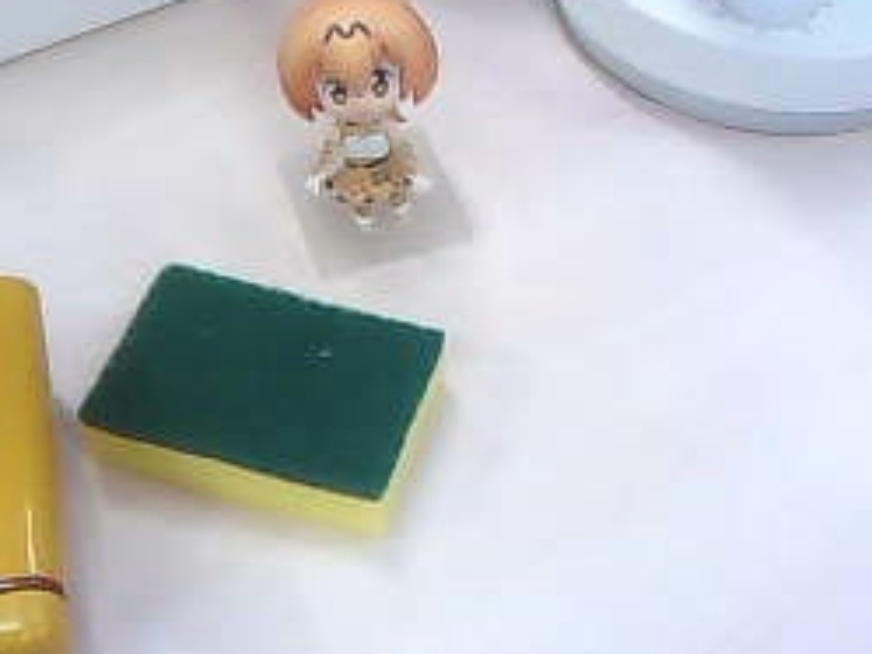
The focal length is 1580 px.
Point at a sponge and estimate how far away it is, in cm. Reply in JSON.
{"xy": [239, 393], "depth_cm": 51.9}
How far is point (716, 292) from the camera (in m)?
0.60
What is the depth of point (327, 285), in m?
0.59
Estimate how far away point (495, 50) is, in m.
0.69
